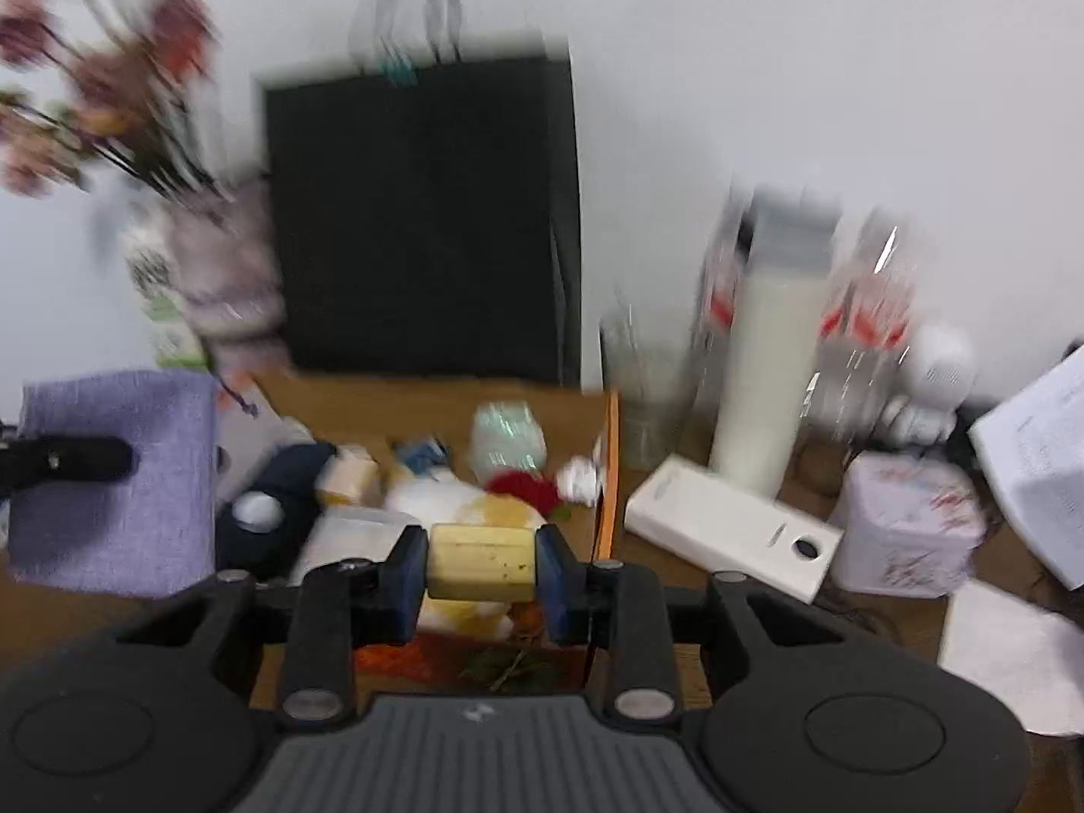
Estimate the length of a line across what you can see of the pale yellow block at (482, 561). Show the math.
True size ≈ 1.7 cm
Opposite edges: (480, 601), (484, 526)
Apparent size = sqrt((484 - 480)^2 + (601 - 526)^2) = 75 px
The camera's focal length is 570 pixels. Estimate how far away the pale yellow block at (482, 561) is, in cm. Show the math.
Distance = focal length * true size / apparent size = 570 * 1.7 / 75 = 12.9 cm
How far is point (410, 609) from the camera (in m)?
0.097
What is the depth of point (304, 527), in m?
0.386
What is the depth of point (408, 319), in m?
0.454
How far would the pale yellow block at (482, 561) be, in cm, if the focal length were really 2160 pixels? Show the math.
Distance = focal length * true size / apparent size = 2160 * 1.7 / 75 = 49.0 cm
